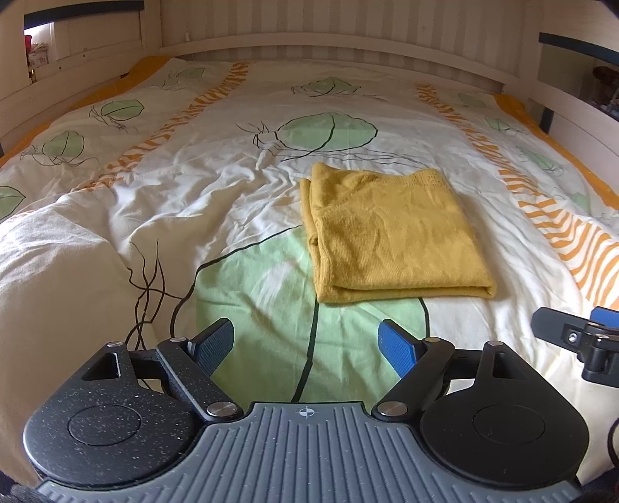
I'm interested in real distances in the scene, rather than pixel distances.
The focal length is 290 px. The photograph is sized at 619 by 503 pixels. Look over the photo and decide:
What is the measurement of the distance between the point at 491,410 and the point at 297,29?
1.429m

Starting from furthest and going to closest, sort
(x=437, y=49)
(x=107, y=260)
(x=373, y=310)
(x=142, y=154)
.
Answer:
(x=437, y=49) > (x=142, y=154) > (x=373, y=310) > (x=107, y=260)

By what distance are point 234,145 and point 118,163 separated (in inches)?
10.04

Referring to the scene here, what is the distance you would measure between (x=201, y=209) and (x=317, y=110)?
0.540m

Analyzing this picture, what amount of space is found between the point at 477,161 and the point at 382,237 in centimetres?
40.8

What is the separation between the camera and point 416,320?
23.0 cm

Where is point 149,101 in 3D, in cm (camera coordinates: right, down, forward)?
(-48.2, -48.2, 68.7)

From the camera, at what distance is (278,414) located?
60 millimetres

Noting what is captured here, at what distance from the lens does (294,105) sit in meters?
0.751

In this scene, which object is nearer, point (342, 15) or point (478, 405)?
point (478, 405)

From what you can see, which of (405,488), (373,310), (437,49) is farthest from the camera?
(437,49)

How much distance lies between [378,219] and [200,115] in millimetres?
633

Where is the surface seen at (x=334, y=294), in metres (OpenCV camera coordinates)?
(0.024, 0.030, 0.246)

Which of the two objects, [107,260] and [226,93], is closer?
[107,260]

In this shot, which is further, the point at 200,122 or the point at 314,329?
the point at 200,122

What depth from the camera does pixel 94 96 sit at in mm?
679

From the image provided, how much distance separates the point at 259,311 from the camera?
24.0 centimetres

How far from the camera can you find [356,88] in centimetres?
91.5

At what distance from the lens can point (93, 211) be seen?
0.296m

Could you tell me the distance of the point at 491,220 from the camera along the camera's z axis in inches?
13.98

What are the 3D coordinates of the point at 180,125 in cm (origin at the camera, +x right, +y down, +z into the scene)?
(-32.2, -34.3, 62.7)

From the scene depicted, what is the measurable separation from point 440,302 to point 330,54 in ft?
4.173

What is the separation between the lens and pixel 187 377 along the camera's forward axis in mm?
73
